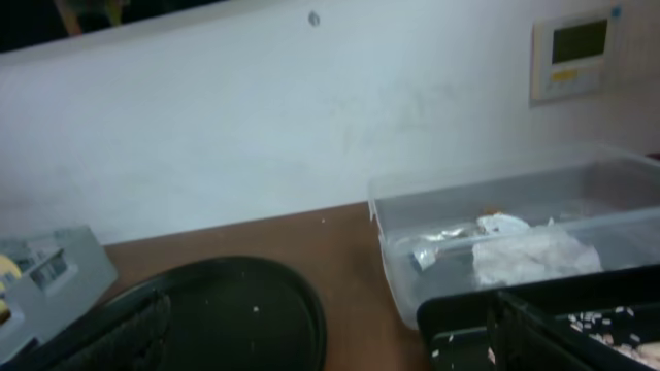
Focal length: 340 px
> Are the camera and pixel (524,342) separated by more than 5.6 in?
no
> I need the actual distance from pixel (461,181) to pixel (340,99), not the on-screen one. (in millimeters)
245 mm
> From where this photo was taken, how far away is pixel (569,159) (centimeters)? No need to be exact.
46 cm
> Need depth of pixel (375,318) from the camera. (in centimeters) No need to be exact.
38 cm
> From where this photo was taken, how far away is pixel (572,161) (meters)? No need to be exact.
0.46 m
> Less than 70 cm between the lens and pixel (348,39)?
yes
